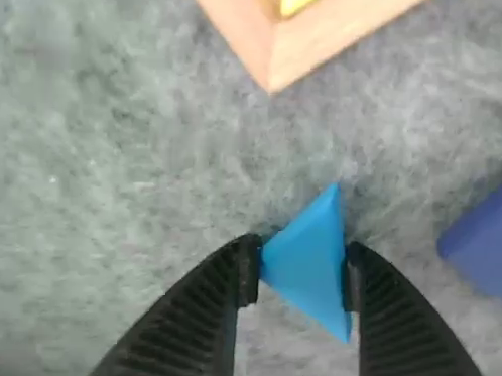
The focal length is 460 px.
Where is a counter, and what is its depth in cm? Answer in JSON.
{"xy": [90, 142], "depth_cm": 11.6}
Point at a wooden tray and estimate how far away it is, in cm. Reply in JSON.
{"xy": [321, 31], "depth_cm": 9.1}
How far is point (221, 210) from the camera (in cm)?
12.4
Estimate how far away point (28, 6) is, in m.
0.100
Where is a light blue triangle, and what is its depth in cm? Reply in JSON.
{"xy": [312, 267], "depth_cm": 11.6}
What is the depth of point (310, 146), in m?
0.113
